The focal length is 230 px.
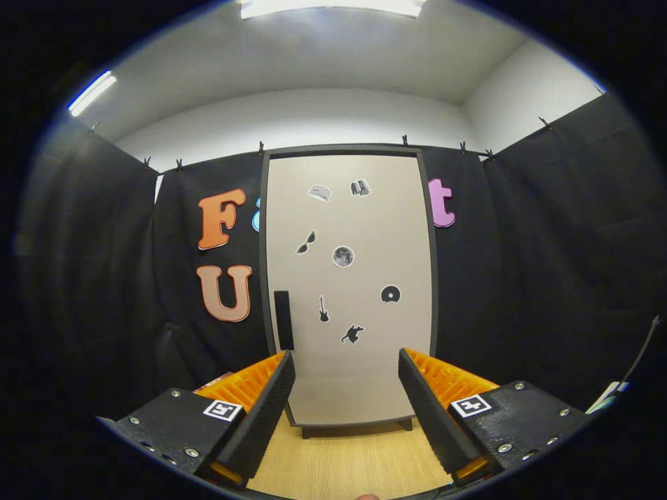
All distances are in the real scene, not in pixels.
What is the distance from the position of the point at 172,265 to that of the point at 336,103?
1.509 m

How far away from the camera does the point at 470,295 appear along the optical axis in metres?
0.902

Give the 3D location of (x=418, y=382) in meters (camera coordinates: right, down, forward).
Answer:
(0.045, 0.082, 0.097)

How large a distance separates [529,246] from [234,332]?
139.0 centimetres

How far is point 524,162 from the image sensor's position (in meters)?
0.755

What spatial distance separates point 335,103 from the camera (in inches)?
50.24

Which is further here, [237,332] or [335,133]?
[335,133]

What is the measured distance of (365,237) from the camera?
0.373m

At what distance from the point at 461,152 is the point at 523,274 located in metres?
0.829

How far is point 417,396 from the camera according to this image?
0.302 feet

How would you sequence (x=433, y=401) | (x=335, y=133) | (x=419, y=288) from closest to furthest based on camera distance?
(x=433, y=401) → (x=419, y=288) → (x=335, y=133)

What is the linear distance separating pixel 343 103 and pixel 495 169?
1.110 m

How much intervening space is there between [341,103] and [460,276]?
4.789 feet

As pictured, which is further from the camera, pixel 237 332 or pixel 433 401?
pixel 237 332

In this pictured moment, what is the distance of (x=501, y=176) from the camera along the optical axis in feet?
3.065

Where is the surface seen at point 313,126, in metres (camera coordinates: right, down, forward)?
(-0.134, -0.875, 1.215)

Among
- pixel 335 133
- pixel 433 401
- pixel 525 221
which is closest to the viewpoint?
pixel 433 401

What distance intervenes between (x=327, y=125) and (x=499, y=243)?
1271mm

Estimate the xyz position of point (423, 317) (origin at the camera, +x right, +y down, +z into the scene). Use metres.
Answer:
(0.157, 0.134, 0.361)

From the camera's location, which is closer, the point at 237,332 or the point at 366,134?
the point at 237,332

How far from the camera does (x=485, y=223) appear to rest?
0.965m

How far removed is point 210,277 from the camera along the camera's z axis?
32.63 inches

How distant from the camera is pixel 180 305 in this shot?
0.810 metres
